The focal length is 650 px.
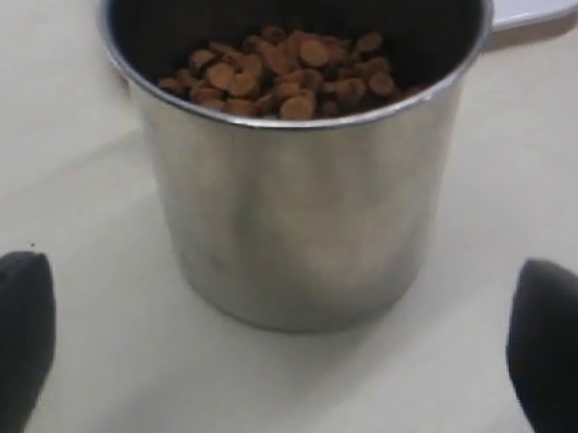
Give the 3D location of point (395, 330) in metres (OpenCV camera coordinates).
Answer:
(0.028, 0.029, 0.174)

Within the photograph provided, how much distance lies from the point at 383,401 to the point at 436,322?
0.086 ft

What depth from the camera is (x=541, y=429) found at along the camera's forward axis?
0.372 ft

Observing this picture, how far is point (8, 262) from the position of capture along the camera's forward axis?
0.110 m

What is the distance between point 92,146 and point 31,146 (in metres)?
0.020

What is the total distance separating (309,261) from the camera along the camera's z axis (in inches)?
5.85

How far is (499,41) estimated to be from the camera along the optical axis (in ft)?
0.796

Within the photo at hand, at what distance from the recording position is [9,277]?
105 millimetres

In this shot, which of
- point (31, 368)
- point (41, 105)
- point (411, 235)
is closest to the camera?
point (31, 368)

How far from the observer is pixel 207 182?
5.24 inches

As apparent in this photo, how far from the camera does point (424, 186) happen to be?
0.149 metres

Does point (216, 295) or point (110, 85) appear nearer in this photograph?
point (216, 295)

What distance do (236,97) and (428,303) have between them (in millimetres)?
75

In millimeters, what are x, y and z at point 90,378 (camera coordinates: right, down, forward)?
(-49, 40, 167)

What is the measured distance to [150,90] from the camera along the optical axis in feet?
0.389

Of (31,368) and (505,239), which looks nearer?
(31,368)

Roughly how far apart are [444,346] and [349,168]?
0.069m

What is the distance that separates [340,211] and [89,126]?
0.393ft

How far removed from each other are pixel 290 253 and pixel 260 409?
0.041m

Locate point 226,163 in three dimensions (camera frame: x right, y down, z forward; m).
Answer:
(-0.012, -0.010, 0.125)

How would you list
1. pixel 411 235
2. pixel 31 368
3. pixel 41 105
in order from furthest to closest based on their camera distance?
1. pixel 41 105
2. pixel 411 235
3. pixel 31 368

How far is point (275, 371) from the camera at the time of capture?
0.168 meters
